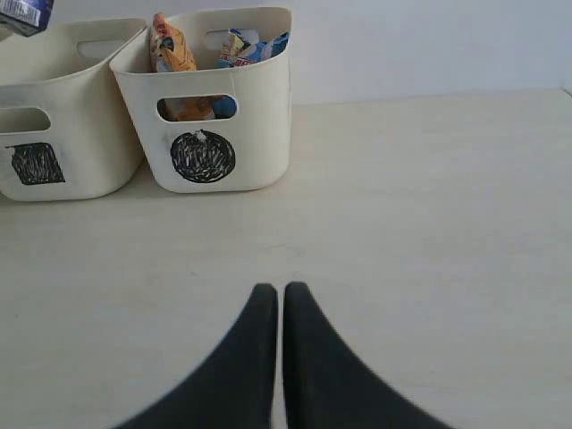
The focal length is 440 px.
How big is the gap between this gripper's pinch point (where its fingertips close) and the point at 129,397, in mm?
228

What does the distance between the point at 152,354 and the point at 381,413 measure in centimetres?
29.4

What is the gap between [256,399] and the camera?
6.6 centimetres

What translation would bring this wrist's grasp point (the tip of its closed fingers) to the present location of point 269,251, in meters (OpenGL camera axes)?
(-0.013, -0.019, -0.284)

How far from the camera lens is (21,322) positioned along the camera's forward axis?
0.356 metres

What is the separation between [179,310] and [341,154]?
0.284 metres

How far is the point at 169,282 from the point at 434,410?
8.93 inches

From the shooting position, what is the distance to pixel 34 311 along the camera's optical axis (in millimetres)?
365

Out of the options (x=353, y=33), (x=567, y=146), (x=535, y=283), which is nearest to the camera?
(x=535, y=283)

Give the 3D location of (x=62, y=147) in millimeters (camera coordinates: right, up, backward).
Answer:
(-225, 49, -450)

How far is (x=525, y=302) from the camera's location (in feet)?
1.103

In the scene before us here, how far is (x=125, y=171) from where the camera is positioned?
19.90 inches

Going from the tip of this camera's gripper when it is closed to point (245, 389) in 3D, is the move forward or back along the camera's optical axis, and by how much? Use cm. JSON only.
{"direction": "back", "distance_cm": 5.1}

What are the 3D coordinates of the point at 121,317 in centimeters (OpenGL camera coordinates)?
(-13.0, -9.7, -35.3)

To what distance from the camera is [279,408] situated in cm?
27.5

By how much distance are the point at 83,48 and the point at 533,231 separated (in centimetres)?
61.9

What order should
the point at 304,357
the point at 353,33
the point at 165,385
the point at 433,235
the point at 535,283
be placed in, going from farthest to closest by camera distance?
the point at 353,33
the point at 433,235
the point at 535,283
the point at 165,385
the point at 304,357

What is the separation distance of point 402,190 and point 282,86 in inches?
6.56

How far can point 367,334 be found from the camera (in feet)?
1.057

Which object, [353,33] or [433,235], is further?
[353,33]

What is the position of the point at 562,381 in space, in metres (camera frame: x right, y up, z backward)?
(0.177, -0.118, -0.283)

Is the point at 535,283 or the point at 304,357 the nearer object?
the point at 304,357

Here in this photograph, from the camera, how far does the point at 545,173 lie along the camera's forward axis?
18.73 inches

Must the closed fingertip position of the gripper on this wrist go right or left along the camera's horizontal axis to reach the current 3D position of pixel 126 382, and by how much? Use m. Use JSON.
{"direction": "left", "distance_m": 0.108}

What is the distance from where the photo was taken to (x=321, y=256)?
39.4cm

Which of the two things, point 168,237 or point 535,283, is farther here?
point 168,237

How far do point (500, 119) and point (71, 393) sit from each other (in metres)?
0.568
